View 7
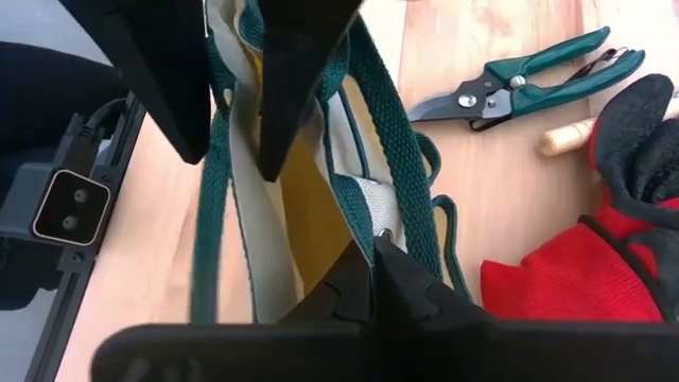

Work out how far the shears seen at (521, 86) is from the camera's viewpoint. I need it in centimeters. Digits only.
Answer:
24.2
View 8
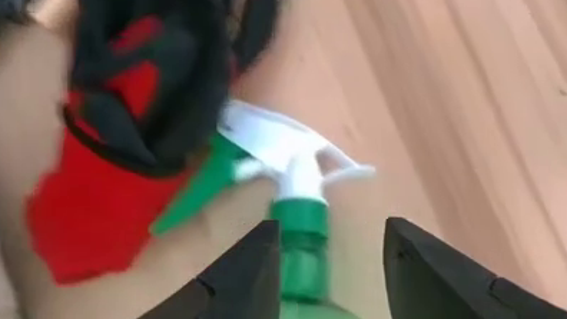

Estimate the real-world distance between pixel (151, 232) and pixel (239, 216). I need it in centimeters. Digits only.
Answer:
4.7
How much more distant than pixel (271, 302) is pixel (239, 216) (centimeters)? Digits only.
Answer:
16.0
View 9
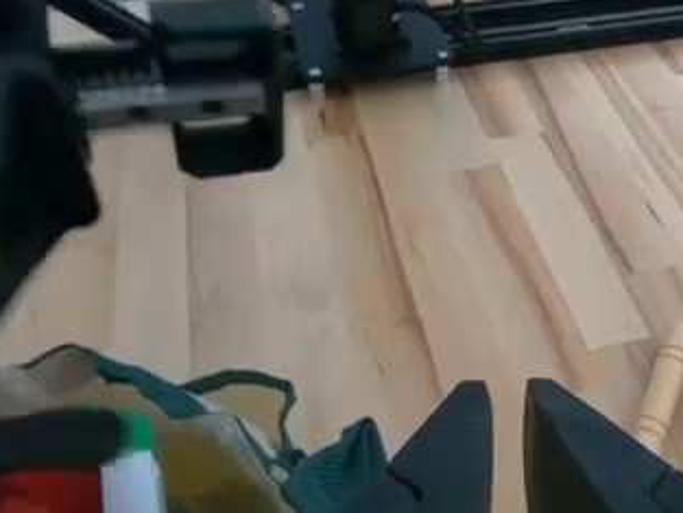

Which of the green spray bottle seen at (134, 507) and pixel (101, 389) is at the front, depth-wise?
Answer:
green spray bottle seen at (134, 507)
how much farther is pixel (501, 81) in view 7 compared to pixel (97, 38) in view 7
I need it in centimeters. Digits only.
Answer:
16.9
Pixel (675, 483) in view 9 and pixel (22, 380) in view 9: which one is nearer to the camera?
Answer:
pixel (675, 483) in view 9
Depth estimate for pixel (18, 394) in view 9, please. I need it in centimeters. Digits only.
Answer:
26.7
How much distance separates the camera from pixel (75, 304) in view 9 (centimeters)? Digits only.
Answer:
47.2
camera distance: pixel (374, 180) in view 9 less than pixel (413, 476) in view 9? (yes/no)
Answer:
No
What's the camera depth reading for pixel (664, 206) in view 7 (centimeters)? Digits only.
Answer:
17.5
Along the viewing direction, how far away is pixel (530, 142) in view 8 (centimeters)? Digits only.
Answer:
23.2
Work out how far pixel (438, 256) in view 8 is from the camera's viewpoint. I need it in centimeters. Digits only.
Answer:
8.3
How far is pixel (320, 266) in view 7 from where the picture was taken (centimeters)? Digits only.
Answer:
11.2
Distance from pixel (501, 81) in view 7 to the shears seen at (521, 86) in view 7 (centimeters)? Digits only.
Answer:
1.4
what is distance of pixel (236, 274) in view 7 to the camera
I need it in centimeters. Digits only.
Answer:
23.1
